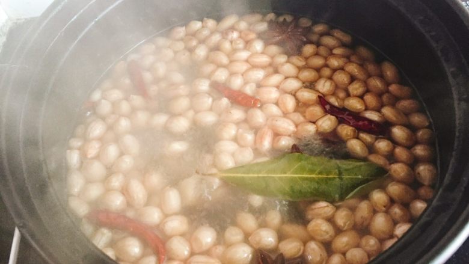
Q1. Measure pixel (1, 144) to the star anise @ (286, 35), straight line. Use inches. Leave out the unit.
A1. 7.5

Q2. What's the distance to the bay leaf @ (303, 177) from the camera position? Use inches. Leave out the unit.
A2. 12.9

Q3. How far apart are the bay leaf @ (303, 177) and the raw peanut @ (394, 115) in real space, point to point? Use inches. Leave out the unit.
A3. 2.9

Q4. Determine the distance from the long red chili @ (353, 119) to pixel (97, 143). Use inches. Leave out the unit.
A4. 6.0

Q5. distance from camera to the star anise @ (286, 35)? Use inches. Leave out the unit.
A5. 15.9

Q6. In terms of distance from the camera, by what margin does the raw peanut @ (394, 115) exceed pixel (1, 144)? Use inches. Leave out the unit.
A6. 2.0

